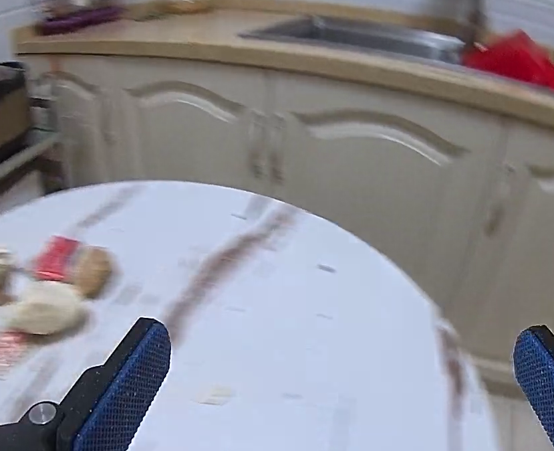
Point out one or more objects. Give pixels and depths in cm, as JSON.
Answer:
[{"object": "crumpled pale tissue", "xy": [45, 308], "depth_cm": 30.7}, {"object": "round marble table", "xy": [272, 409], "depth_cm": 26.0}, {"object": "red wrapper", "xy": [56, 257], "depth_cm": 36.6}]

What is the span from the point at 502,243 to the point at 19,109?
3.804 ft

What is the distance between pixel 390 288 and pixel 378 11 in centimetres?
114.3

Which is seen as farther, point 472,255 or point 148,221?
point 472,255

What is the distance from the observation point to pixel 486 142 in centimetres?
78.0

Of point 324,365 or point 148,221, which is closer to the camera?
point 324,365

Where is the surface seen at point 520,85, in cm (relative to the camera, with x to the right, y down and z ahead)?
(47.1, -27.8, 73.0)

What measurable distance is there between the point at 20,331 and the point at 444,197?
818 mm

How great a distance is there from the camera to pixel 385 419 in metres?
0.250

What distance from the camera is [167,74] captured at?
3.194 ft

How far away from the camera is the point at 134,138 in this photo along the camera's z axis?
1.107m

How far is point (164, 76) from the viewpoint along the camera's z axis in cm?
98.2

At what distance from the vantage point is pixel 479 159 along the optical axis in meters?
0.804

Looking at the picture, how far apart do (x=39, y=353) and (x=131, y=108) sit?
89.3 centimetres

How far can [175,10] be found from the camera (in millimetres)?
1290

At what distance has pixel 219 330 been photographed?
0.316 metres

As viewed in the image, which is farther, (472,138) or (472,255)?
(472,255)

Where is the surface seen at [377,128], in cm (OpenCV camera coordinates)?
(20.2, -19.8, 85.5)
